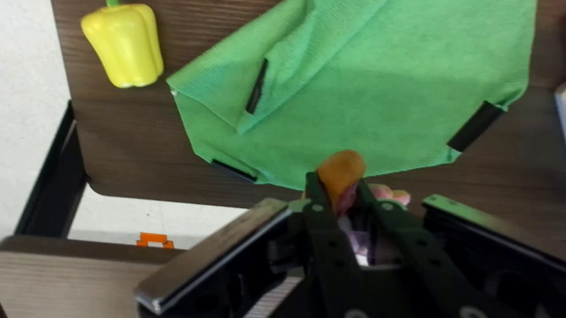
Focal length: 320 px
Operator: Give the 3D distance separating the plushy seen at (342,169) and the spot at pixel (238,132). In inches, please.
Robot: 6.4
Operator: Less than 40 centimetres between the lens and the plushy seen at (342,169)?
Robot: Yes.
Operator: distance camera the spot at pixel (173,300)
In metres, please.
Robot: 0.082
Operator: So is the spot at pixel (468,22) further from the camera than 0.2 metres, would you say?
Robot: Yes.
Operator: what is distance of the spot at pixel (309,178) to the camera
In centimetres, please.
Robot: 16.1
